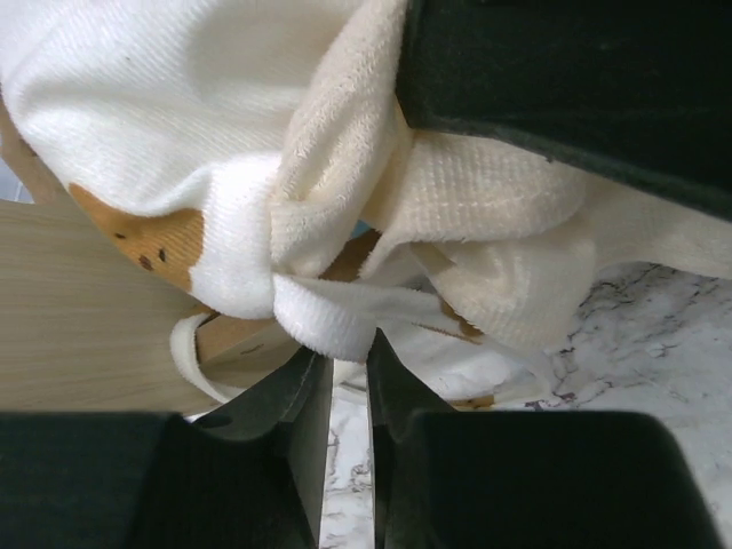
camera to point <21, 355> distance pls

5.1 inches.

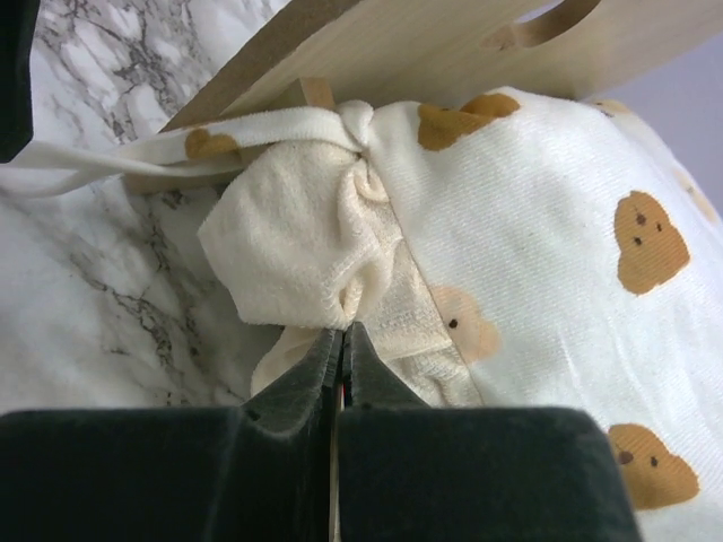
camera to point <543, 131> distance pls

6.0 inches.

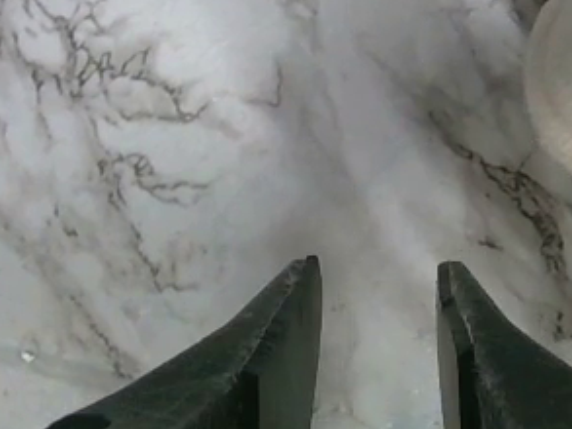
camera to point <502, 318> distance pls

4.2 inches.

